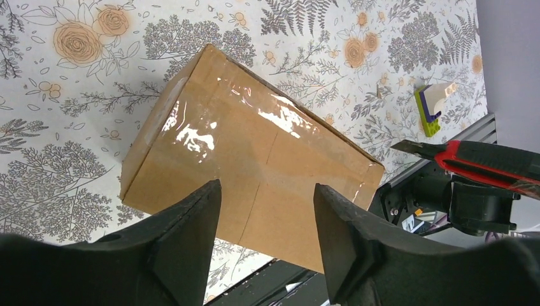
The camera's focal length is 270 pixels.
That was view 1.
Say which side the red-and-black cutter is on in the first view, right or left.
Right.
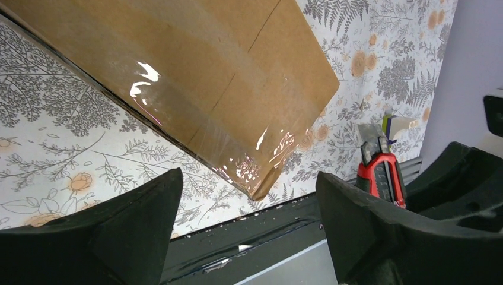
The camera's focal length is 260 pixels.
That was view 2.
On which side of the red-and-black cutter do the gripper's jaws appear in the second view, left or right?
Left.
